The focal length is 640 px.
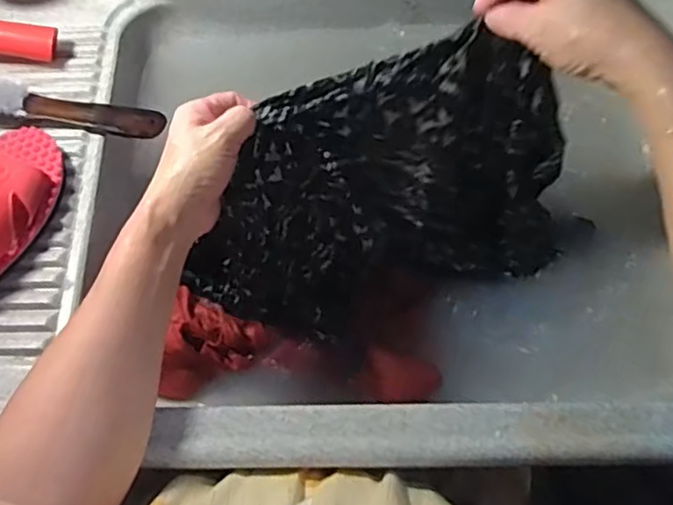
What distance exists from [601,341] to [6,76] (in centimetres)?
61.0

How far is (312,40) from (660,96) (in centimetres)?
45.0

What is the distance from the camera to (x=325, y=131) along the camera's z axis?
19.70 inches

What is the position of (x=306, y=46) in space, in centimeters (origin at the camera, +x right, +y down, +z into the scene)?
(-3.7, -24.9, 74.3)

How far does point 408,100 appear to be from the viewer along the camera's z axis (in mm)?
506

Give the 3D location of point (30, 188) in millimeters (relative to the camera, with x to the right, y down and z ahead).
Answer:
(-253, -53, 497)

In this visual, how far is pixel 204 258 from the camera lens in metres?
0.575

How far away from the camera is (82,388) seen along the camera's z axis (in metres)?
0.386

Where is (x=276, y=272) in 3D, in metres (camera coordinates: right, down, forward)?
(-0.054, 0.015, 0.558)

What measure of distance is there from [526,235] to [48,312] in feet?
1.416

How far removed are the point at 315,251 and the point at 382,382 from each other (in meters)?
0.129

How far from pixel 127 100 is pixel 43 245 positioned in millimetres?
222

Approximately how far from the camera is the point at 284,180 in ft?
1.669

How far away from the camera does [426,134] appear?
0.528 meters

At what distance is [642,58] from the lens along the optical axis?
0.378 meters

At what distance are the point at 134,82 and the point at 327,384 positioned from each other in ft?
1.241

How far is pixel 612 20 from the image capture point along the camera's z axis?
1.259 feet

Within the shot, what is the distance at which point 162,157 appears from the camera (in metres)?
0.449
